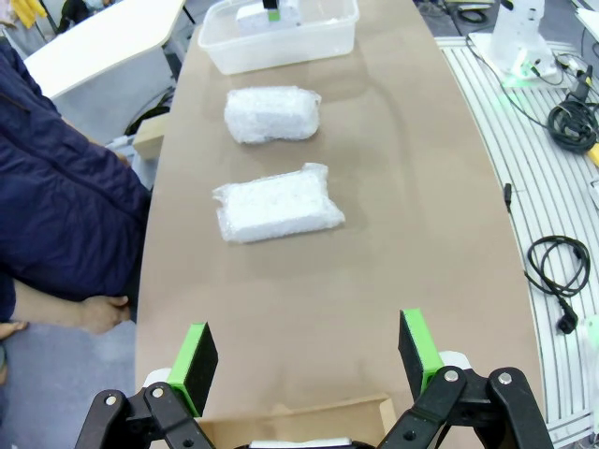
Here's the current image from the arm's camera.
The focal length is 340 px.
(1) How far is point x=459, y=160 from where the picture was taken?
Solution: 51.1 cm from the camera.
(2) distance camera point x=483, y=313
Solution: Looks like 41.3 cm.
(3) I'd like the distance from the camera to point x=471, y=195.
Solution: Estimated at 48.3 cm.
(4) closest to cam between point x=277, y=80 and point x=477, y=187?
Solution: That's point x=477, y=187.
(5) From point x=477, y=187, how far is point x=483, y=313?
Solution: I'd say 19.9 cm.
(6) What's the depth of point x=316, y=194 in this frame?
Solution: The depth is 46.6 cm.
